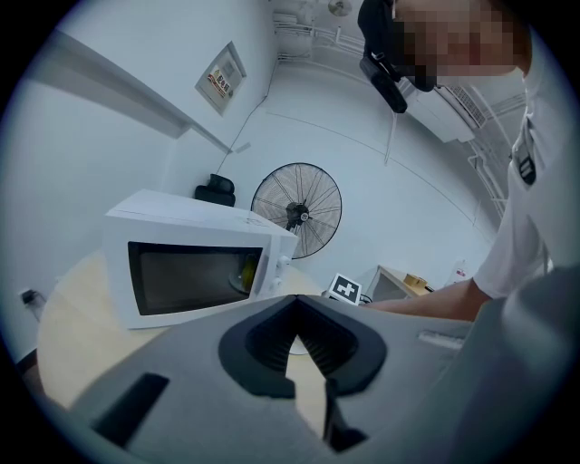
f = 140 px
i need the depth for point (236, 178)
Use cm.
I'd say 155 centimeters.
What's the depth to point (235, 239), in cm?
About 26 centimeters.
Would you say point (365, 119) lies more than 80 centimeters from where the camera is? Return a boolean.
true
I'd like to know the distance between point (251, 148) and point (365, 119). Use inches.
About 60 inches, straight-line.
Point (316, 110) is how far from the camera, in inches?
About 55 inches.
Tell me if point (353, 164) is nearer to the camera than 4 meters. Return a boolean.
true
